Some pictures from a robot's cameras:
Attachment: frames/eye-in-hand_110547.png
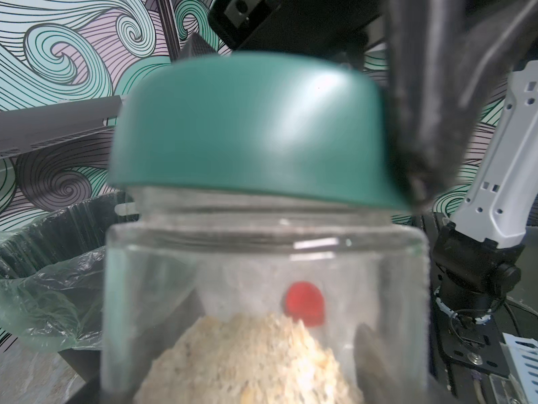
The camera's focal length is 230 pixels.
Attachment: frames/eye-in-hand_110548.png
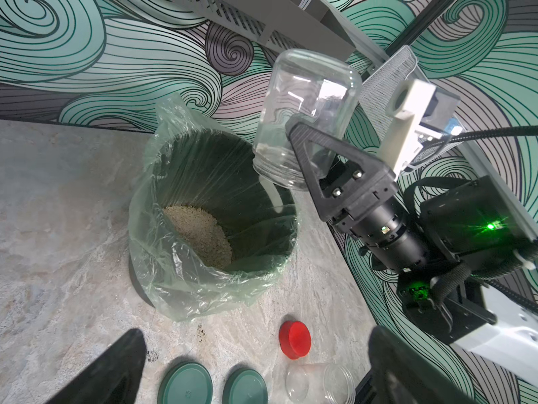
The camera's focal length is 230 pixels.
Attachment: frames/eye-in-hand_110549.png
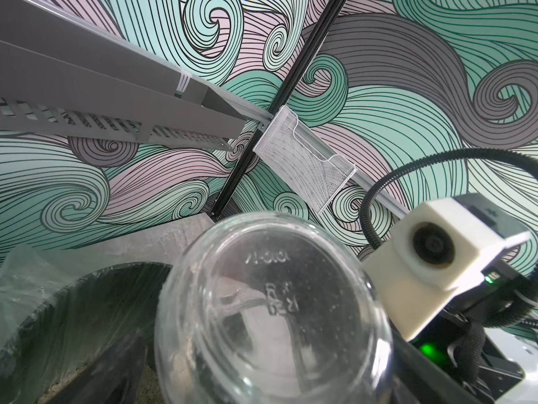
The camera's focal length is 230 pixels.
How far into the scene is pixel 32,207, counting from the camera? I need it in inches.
14.3 inches
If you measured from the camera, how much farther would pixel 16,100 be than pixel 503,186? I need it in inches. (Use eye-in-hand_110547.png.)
5.7 inches
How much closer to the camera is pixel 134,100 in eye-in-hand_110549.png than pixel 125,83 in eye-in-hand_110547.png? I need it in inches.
15.6 inches
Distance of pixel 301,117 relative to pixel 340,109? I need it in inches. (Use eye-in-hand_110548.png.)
1.4 inches
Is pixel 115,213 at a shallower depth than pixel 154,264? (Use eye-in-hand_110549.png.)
no
